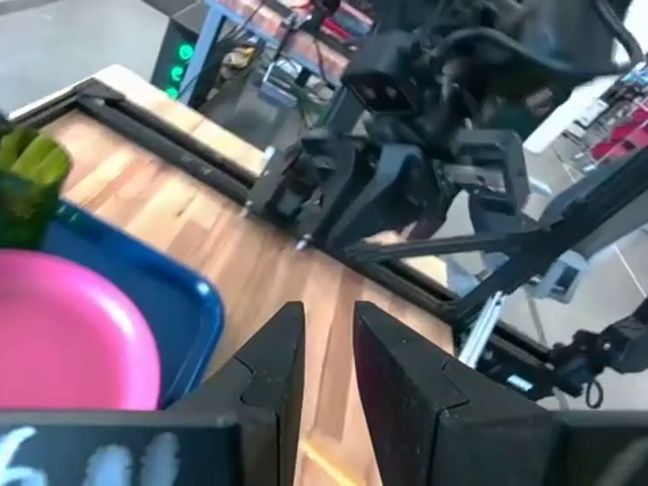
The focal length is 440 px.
For this image, determine the depth of point (429, 130). Answer: 300 mm
What's the depth to point (100, 326)? Answer: 433 mm
is point (420, 172) nearer to camera compared to point (112, 193) Answer: Yep
farther from camera: point (447, 292) than point (330, 351)? Answer: Yep
How far does point (533, 394) lie from the point of view of this shot? Answer: 849 mm
